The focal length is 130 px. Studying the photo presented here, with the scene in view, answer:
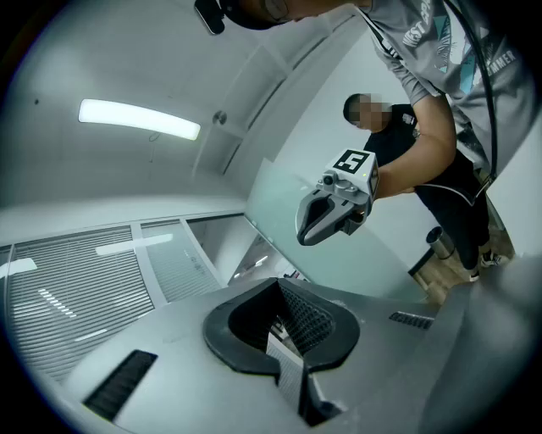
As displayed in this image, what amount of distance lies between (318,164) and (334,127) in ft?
2.240

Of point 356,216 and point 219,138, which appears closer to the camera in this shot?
point 356,216

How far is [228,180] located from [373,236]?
10.422 feet

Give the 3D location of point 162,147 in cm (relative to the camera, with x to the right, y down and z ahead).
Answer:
(-209.1, -132.7, 180.3)

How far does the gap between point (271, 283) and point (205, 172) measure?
3.296 metres

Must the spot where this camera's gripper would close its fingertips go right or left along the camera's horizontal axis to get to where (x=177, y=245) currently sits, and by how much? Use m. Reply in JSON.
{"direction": "left", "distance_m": 0.926}

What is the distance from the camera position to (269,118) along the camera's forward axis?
2.393 metres

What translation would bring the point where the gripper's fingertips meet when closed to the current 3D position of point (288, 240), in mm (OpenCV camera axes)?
(231, 296, 1749)

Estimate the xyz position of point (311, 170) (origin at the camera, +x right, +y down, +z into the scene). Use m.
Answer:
(0.631, -0.744, 1.954)

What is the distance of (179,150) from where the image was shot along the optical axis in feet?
6.928

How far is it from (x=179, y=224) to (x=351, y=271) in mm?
2283

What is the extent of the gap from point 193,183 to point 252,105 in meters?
2.233

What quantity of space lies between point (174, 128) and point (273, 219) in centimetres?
178.1

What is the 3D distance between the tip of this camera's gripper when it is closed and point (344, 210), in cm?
15.0

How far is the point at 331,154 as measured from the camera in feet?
5.772

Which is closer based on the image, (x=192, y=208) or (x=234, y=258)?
(x=192, y=208)

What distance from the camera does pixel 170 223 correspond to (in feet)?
3.904

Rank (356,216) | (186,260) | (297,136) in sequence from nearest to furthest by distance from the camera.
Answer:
1. (356,216)
2. (186,260)
3. (297,136)

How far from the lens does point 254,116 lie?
2.516 meters

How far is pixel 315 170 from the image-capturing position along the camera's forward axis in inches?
75.51

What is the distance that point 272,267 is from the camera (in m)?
3.462

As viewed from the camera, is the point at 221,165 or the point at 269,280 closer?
the point at 269,280

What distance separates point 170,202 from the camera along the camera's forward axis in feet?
4.689

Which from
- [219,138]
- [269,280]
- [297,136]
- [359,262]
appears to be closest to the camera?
[269,280]

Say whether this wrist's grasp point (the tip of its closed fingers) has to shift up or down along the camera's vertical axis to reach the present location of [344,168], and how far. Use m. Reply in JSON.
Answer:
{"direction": "up", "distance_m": 0.139}

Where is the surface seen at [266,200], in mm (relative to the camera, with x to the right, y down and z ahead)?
(-89, -248, 1929)

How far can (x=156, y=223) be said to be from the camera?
1.059 meters
